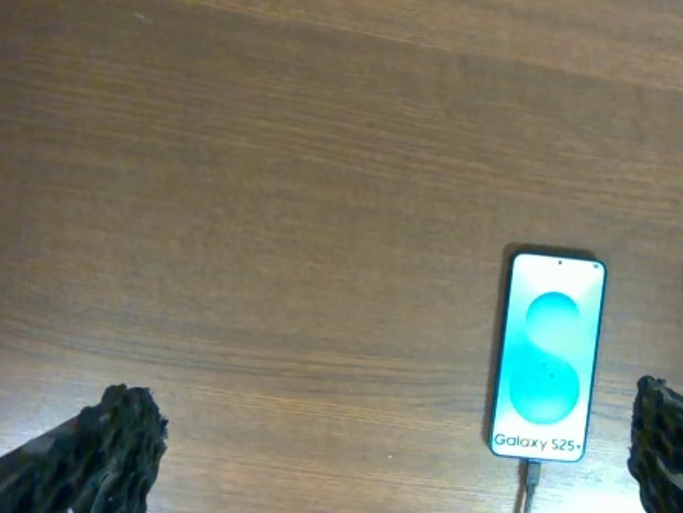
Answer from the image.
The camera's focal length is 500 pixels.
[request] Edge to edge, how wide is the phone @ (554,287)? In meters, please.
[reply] About 0.073 meters.
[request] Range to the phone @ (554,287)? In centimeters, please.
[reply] About 38.2 centimeters.
